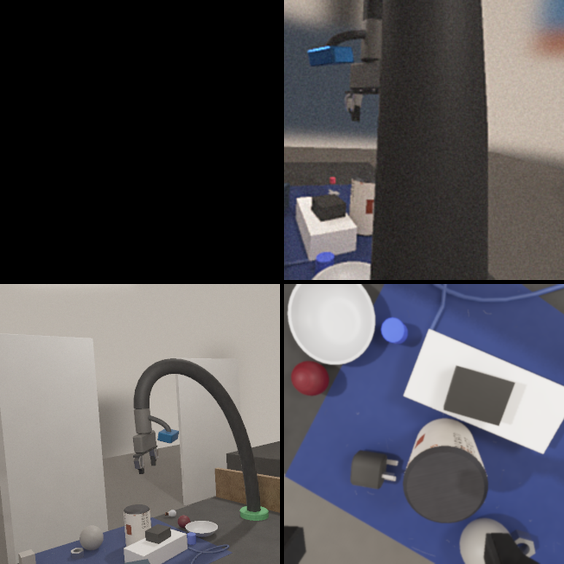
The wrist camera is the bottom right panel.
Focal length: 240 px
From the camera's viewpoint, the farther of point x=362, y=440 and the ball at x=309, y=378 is point x=362, y=440.
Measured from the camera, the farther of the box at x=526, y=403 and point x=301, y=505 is point x=301, y=505.
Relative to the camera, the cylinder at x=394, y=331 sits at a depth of 260 millimeters.
